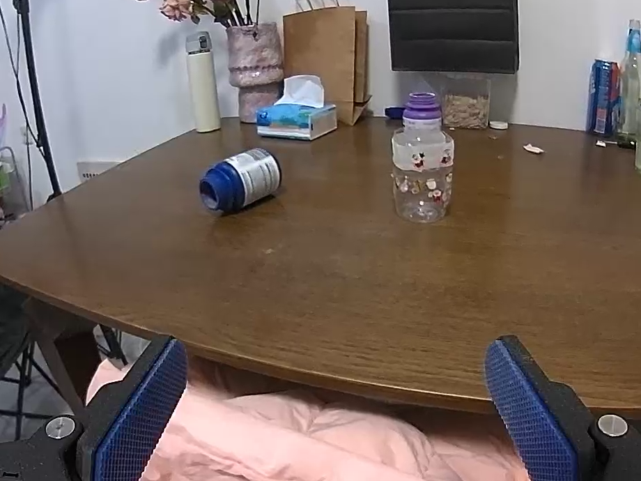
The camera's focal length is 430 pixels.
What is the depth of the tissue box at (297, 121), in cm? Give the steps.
Real size ≈ 16.3 cm
Edge pixels: (256, 121), (336, 121)
Apparent size = 336 - 256 = 80 px
Distance = focal length · real size / apparent size = 430 · 16.3 / 80 = 87.6 cm
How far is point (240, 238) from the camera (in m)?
0.460
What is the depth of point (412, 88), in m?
0.949
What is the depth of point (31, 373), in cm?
109.3
